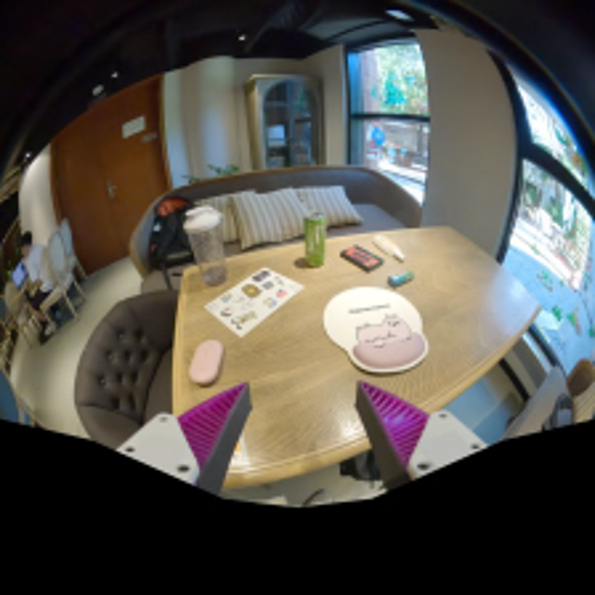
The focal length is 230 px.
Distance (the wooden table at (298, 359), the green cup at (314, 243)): 13.0 inches
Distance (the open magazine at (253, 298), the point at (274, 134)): 97.6 inches
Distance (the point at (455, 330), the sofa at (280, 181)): 59.3 inches
